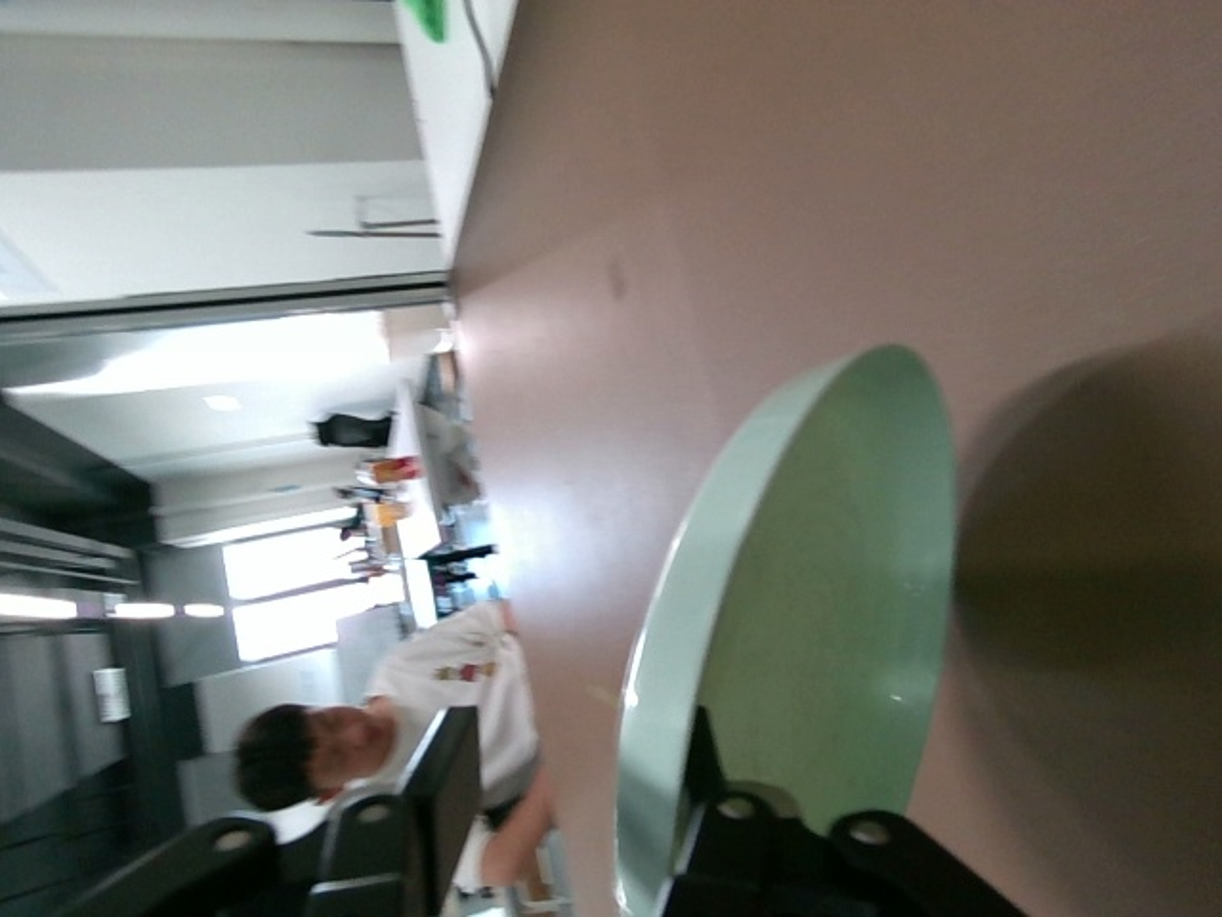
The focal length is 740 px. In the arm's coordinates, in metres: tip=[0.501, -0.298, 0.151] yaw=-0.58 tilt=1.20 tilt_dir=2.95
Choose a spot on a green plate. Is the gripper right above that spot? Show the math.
Green plate: at (795, 619)
Spot straight below the gripper: (1057, 579)
Error right in the image: about -0.022 m
Error up in the image: about -0.006 m
Image right, in the arm's axes = (cos(yaw), sin(yaw)) = (cos(-0.58), sin(-0.58)) = (0.836, -0.548)
Image up, in the arm's axes = (-sin(yaw), cos(yaw)) = (0.548, 0.836)
Move = error right * image right + error up * image up = -0.022 * (0.836, -0.548) + (-0.006) * (0.548, 0.836) = (-0.022, 0.007) m
New position = tip + move = (0.501, -0.298) + (-0.022, 0.007) = (0.479, -0.291) m
Distance to move = sqrt((-0.022)^2 + 0.007^2) = 0.023 m
Lined up (within 0.02 m)? 0.023 >= 0.02, so no
